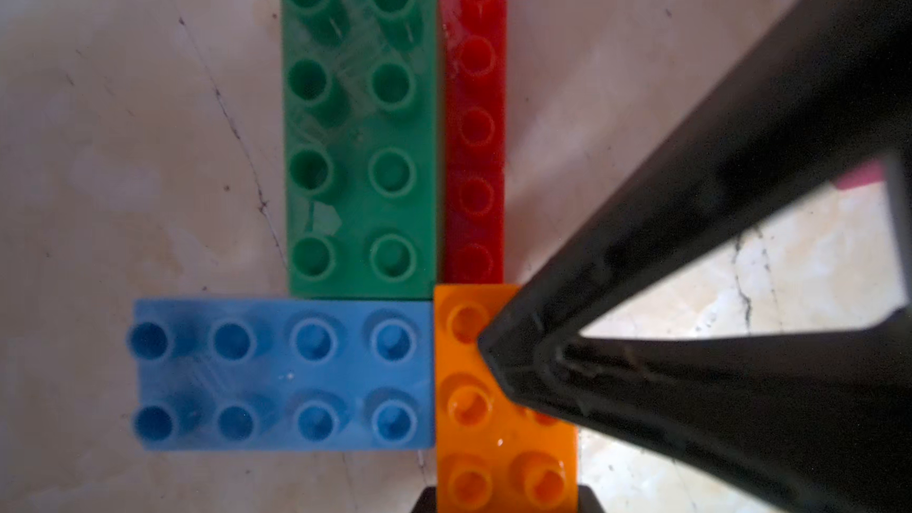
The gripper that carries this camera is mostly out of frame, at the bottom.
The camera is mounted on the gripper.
TCP centering move for the blue brick @ (x=256, y=374):
left 5 cm / up 4 cm
TCP centering move for the orange brick @ (x=504, y=449):
right 0 cm / up 3 cm
the orange brick @ (x=504, y=449) depth (from camera):
8 cm
